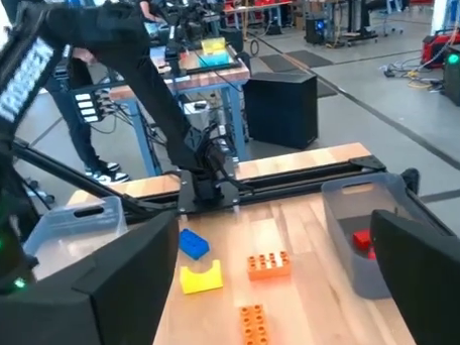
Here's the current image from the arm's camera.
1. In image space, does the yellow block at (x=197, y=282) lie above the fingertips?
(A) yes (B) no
B
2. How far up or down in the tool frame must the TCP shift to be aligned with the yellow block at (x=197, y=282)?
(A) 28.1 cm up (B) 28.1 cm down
B
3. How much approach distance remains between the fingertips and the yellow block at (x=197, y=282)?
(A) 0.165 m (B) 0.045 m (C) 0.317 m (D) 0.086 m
C
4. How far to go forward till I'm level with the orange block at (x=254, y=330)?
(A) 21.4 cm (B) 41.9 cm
A
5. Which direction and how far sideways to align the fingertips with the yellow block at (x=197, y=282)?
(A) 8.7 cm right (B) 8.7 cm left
B
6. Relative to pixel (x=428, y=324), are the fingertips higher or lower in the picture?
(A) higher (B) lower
A
